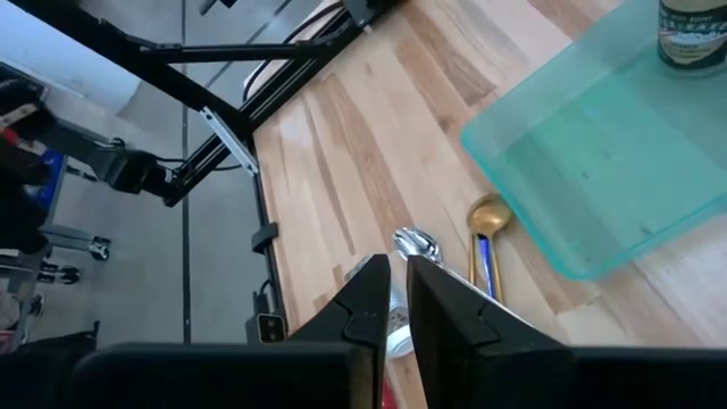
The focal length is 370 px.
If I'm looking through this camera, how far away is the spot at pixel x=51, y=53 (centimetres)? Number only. 324.7
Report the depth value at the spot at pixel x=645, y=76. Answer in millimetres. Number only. 362
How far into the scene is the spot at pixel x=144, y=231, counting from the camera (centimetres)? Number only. 276.5
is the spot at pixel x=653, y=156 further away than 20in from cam nope
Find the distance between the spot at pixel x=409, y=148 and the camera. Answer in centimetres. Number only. 50.7
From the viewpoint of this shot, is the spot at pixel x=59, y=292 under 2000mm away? nope
